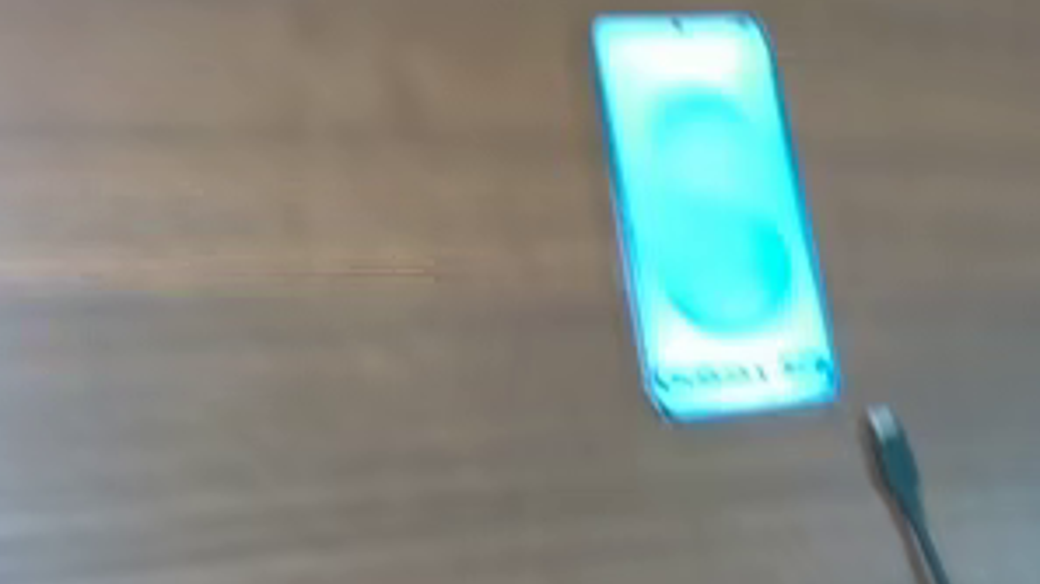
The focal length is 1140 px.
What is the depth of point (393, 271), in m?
0.373
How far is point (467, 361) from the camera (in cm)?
37.4
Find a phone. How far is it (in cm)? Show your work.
Pixel: (716, 236)
Opposite edges: (678, 14), (745, 411)
Apparent span = sqrt((745 - 678)**2 + (411 - 14)**2) = 403 px
Physical span ~ 15.0 cm
Distance from the camera = focal length * physical span / apparent span = 1140 * 15.0 / 403 = 42.4 cm
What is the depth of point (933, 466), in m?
0.420
